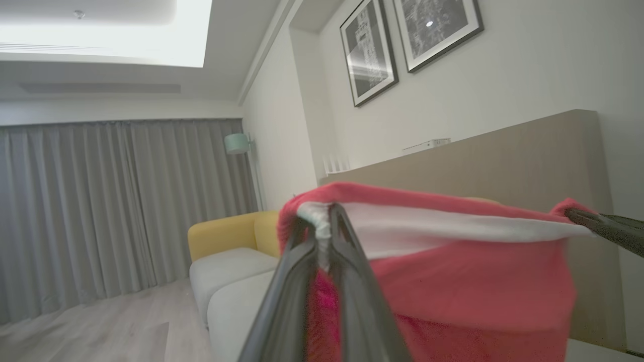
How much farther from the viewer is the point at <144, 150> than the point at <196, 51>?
by 0.57 metres
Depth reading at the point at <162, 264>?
3.01 metres from the camera.
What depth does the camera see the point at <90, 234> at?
2.69 metres.
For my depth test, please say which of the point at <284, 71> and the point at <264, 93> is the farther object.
The point at <264, 93> is the farther one.
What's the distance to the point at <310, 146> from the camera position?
I'd estimate 1.97 metres.
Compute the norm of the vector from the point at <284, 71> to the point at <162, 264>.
Best guess: 2.70 metres.
